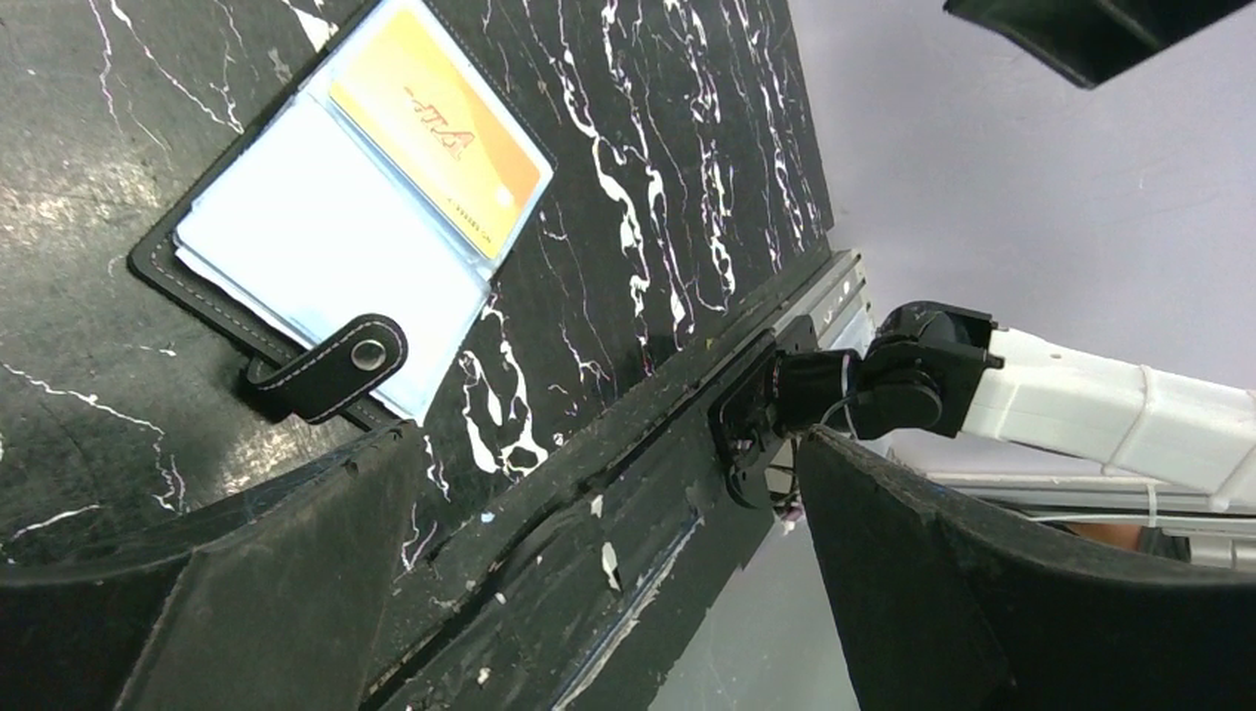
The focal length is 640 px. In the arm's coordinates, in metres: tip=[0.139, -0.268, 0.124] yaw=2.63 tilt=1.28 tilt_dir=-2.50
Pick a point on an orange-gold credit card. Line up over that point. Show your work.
Orange-gold credit card: pixel (403, 92)
Spot straight below the gripper: (339, 450)
Gap right in the image ≈ 0.005 m
Gap up in the image ≈ 0.131 m
Image right, in the arm's axes = (cos(yaw), sin(yaw)) = (cos(2.63), sin(2.63)) = (-0.872, 0.490)
Image up, in the arm's axes = (-sin(yaw), cos(yaw)) = (-0.490, -0.872)
Move = gap right · image right + gap up · image up = 0.005 · (-0.872, 0.490) + 0.131 · (-0.490, -0.872) = (-0.069, -0.112) m
New position = tip + move = (0.139, -0.268) + (-0.069, -0.112) = (0.070, -0.380) m
Distance to move = √((-0.069)² + (-0.112)²) = 0.132 m
Lined up already (within 0.02 m)? 0.132 ≥ 0.02, so no
